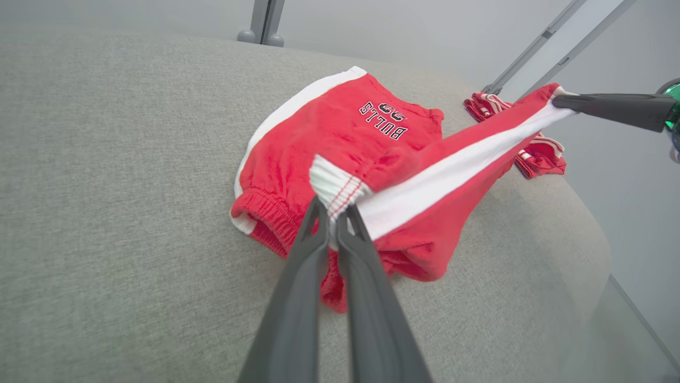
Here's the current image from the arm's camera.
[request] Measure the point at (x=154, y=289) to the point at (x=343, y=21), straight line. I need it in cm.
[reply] 69.5 cm
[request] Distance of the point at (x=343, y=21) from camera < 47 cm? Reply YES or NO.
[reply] NO
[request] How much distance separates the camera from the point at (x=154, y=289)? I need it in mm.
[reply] 141 mm
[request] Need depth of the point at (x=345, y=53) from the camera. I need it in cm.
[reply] 72.3 cm
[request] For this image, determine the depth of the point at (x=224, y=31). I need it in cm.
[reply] 55.2 cm
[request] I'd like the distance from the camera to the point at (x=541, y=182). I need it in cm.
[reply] 41.4 cm
